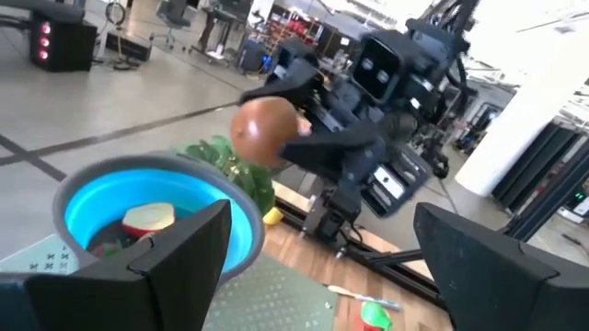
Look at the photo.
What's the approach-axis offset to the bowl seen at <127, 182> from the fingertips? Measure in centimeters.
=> 22.1 centimeters
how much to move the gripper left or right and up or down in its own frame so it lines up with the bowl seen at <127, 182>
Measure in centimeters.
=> 20.7 centimeters left, 7.8 centimeters down
